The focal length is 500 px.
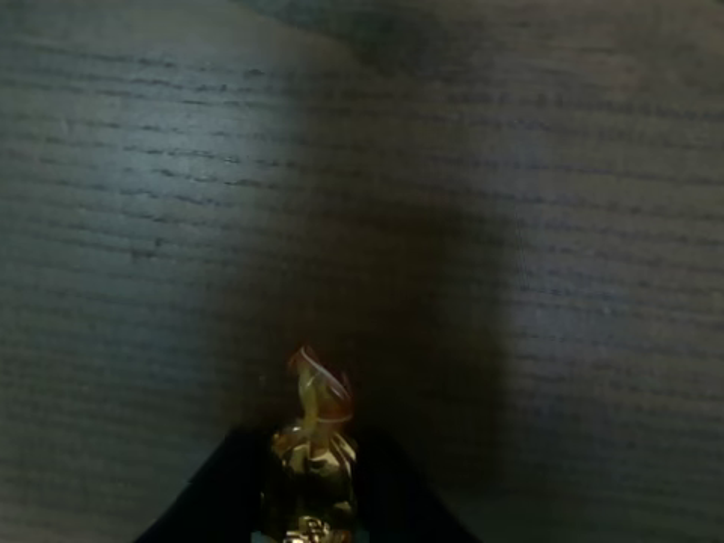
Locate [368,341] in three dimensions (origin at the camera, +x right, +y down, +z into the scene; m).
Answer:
(0.001, 0.013, 0.093)

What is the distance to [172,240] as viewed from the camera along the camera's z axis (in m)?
0.09

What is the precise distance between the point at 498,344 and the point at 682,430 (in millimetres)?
40

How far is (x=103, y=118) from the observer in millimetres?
83

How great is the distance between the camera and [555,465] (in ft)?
0.33

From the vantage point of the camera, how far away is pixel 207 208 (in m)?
0.09

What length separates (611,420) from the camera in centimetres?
9.8

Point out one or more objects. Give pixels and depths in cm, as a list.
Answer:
- gold-wrapped candy [312,424]: 8.8 cm
- table [20,227]: 8.6 cm

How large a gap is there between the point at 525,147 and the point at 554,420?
0.05 m

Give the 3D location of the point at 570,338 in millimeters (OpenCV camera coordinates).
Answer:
(38, 12, 94)

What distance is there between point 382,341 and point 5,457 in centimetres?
8.1

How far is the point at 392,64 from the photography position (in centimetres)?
8.3

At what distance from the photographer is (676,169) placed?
88 mm

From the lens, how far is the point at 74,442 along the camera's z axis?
9.5 cm

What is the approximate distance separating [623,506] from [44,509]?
0.389 ft
